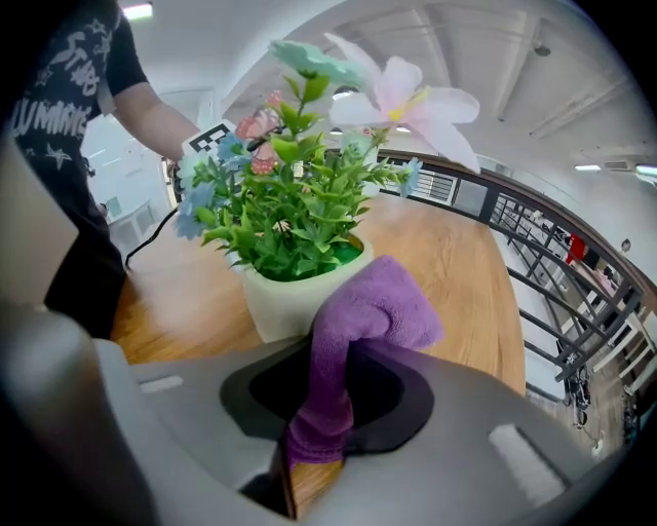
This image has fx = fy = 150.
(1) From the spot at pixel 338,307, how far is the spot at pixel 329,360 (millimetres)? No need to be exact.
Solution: 33 millimetres.
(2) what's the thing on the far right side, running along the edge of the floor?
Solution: It's a dark railing with horizontal bars.
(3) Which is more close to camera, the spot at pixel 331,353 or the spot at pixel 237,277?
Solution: The spot at pixel 331,353.
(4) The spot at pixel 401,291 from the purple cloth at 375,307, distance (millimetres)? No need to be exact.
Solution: 22 millimetres.
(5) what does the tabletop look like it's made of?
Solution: Light brown wood
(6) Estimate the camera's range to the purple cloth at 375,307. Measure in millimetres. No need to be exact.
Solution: 94 millimetres.
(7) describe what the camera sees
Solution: A gripper holds a purple cloth next to a white pot of artificial-looking flowers on a wooden table, with a person standing at the left and a railing on the right.
